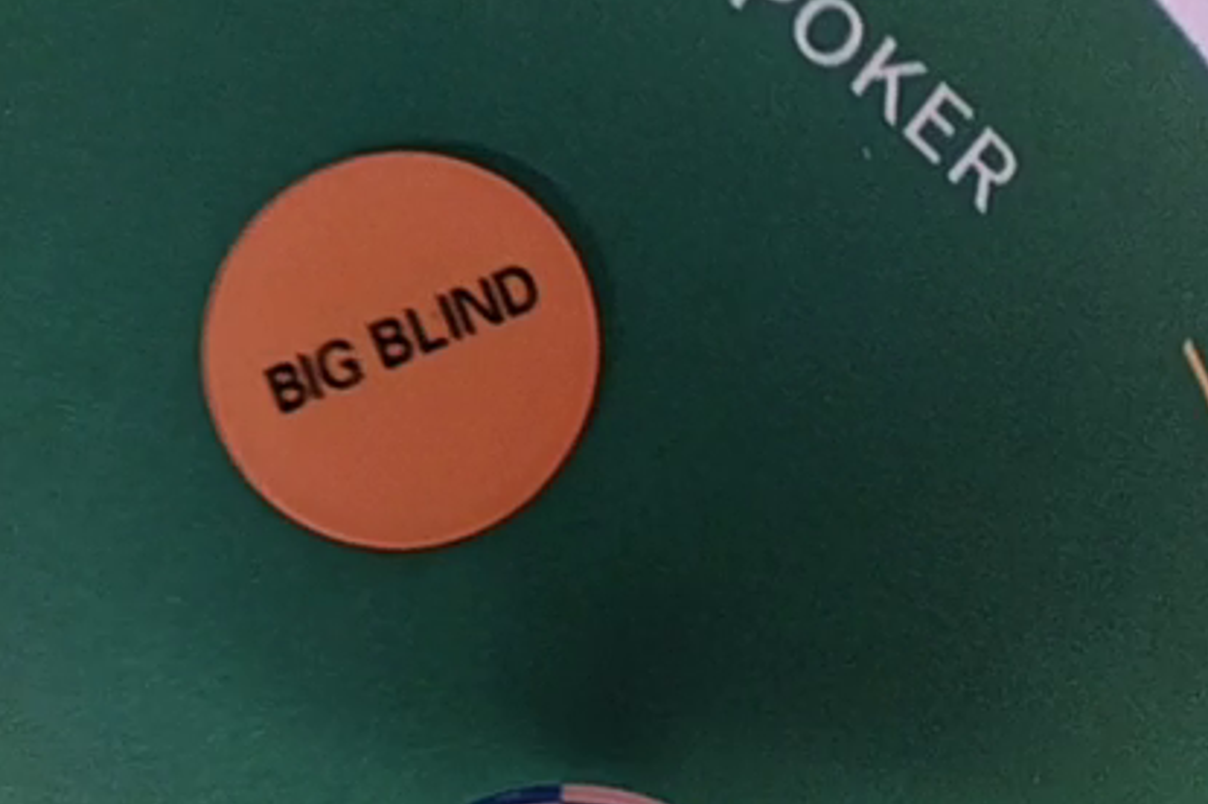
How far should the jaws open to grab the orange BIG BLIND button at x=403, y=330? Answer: about 1.9 in
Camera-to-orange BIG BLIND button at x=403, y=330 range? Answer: about 4.8 in
